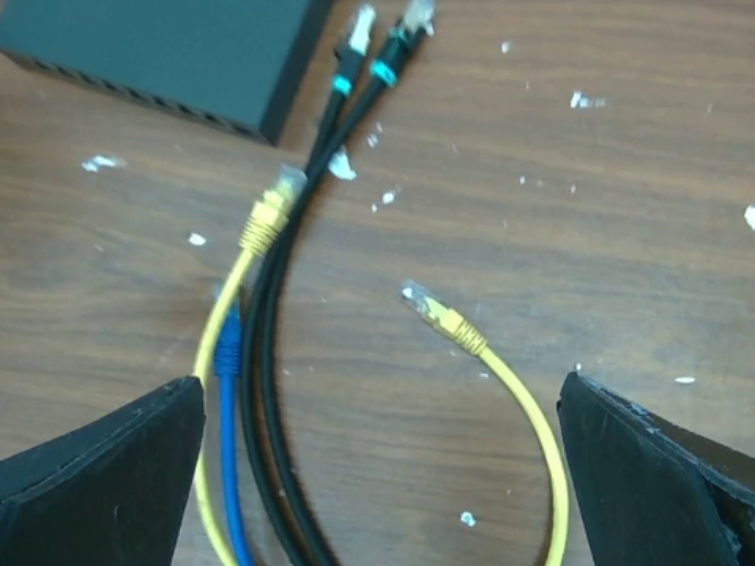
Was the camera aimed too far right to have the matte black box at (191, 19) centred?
Yes
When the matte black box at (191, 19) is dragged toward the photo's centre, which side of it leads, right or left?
Right
